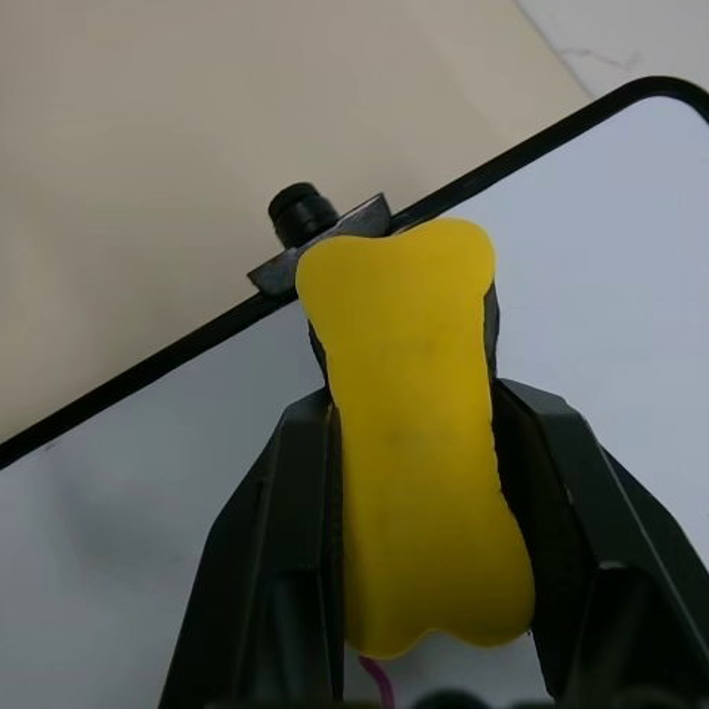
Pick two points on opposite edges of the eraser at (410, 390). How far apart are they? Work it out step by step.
True span ≈ 5.8 cm
Endpoints: (391, 237), (441, 631)
Span in the image = √((441 − 391)² + (631 − 237)²) = 397 px
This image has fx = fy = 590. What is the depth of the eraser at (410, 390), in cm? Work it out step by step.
Depth = focal length × true span ÷ span in the image = 590 × 5.8 ÷ 397 = 8.6 cm
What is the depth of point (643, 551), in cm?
6.2
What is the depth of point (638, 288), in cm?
11.3
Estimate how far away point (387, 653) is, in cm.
7.7
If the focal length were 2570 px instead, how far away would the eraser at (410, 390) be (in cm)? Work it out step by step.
Depth = focal length × true span ÷ span in the image = 2570 × 5.8 ÷ 397 = 37.5 cm
